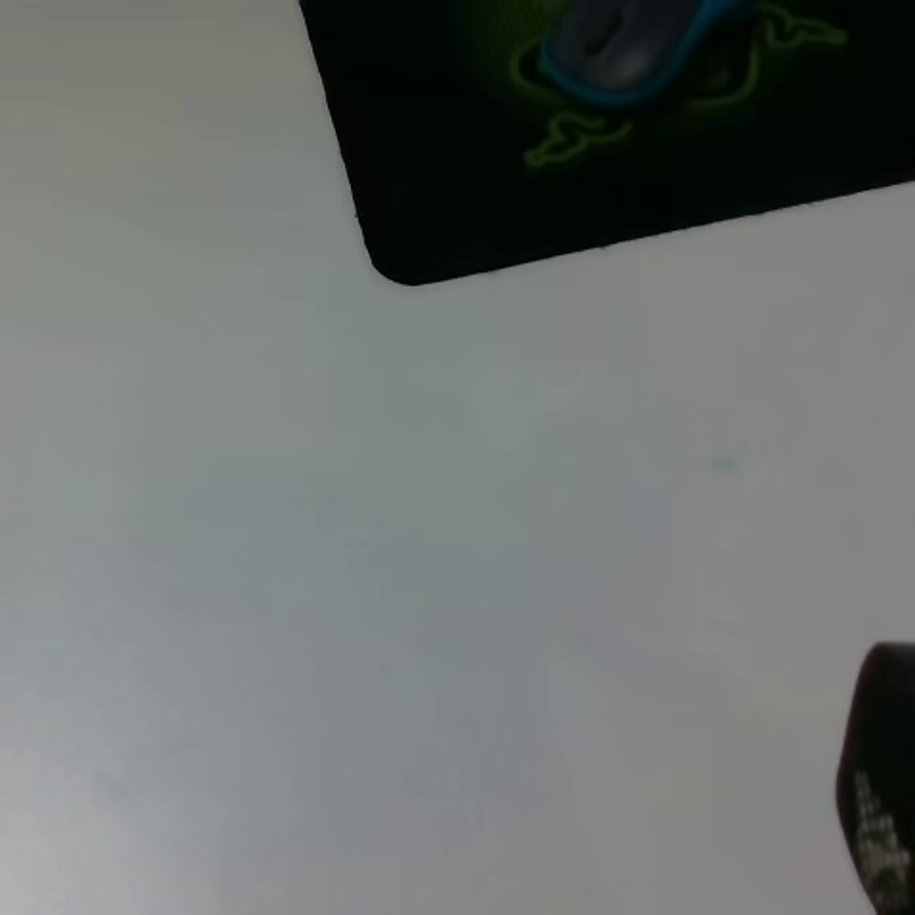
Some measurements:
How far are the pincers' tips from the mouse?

16.6 inches

